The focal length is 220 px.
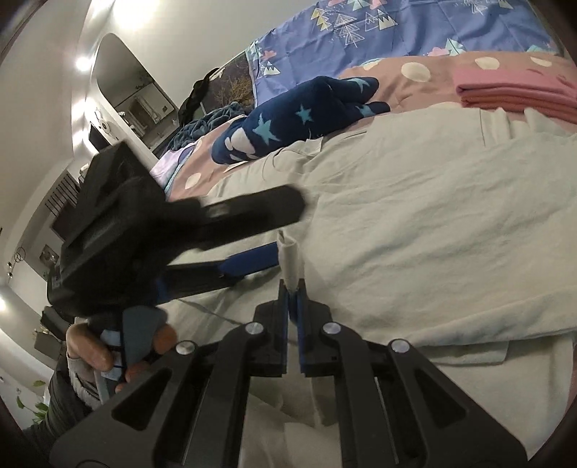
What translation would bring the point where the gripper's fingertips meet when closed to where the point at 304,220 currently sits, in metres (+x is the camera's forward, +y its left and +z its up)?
(0.056, -0.012, 0.043)

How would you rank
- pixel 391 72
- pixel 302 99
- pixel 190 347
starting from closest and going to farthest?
pixel 190 347 < pixel 302 99 < pixel 391 72

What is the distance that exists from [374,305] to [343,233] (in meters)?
0.06

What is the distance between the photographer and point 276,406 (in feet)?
0.30

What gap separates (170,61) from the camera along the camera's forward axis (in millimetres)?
1209

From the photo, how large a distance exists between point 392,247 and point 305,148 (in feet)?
0.61

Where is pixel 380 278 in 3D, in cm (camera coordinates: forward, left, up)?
(11.5, -5.1, -2.8)

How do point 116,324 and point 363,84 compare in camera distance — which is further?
point 363,84

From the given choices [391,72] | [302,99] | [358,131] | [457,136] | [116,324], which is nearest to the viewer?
[116,324]

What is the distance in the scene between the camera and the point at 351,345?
0.07 meters

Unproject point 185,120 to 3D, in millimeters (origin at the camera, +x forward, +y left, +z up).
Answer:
(1343, 758, 786)

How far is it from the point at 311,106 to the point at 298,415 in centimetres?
31.4

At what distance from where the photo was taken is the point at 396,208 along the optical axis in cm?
13.6

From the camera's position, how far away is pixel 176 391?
0.144 ft

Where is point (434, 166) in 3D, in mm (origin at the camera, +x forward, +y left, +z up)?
(134, -107, 46)

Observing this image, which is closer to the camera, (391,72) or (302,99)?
(302,99)

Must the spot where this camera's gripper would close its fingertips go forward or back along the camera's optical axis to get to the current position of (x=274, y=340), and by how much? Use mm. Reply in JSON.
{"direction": "back", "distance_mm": 54}

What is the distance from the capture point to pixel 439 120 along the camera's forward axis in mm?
160

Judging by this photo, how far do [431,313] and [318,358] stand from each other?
2.39 inches

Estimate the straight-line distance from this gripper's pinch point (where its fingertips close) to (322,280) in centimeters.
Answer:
2.2

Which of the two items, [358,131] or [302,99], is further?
[302,99]

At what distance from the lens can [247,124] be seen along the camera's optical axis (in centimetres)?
37.0

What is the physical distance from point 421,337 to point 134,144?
3458 mm

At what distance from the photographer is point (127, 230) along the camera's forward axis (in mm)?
64

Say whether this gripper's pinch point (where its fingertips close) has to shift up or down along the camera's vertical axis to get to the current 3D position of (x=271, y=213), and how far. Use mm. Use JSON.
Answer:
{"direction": "up", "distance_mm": 42}

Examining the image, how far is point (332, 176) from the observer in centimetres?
20.3

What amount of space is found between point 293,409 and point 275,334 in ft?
0.19
